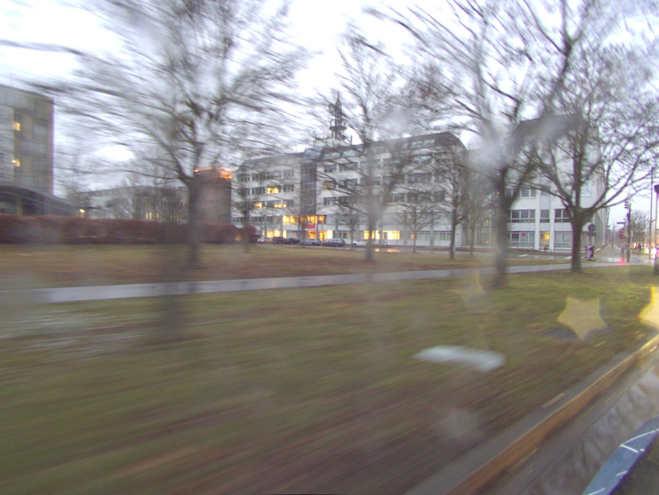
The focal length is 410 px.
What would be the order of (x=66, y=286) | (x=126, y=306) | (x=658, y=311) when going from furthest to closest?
(x=66, y=286)
(x=658, y=311)
(x=126, y=306)

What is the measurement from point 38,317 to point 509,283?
40.1ft

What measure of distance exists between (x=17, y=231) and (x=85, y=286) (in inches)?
785

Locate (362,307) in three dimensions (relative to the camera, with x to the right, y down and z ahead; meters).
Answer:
(0.63, 1.11, 7.96)

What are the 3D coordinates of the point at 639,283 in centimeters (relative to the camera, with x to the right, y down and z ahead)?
(1044, 117, 1451)

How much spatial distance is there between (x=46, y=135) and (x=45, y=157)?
522 cm

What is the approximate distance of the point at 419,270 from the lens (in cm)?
1825

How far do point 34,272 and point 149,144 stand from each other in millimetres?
6169

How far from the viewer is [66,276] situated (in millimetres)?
11811

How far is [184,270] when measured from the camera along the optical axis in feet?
48.8

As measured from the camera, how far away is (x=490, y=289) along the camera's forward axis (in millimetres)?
11384

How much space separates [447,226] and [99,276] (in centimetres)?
7150

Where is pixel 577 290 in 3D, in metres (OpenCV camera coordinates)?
(6.78, 1.13, 11.67)

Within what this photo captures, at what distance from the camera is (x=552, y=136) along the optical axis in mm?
13144

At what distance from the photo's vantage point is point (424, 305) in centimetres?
825

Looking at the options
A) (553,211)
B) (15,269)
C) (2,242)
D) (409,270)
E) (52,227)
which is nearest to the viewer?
(15,269)

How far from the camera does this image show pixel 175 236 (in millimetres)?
33773

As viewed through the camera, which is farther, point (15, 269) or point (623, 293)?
point (15, 269)

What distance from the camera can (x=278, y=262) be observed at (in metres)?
21.1

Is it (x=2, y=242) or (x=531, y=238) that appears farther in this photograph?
(x=531, y=238)

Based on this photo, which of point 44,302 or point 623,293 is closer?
point 44,302

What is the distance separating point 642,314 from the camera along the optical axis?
27.4ft

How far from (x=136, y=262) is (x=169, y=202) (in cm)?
3100
